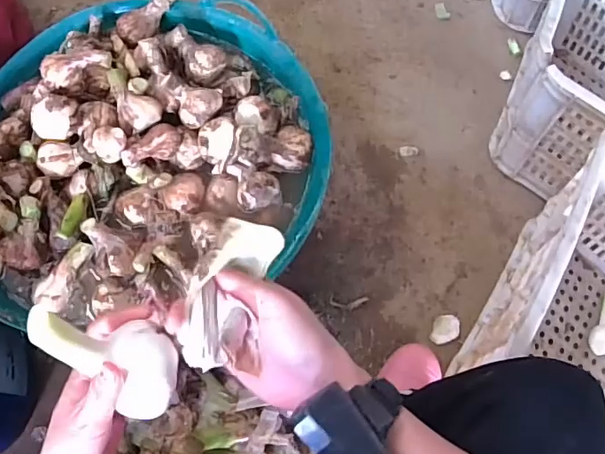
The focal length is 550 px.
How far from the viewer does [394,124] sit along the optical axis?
926 mm

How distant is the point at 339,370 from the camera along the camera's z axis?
13.67 inches

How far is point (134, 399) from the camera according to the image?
12.60 inches

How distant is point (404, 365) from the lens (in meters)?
0.721
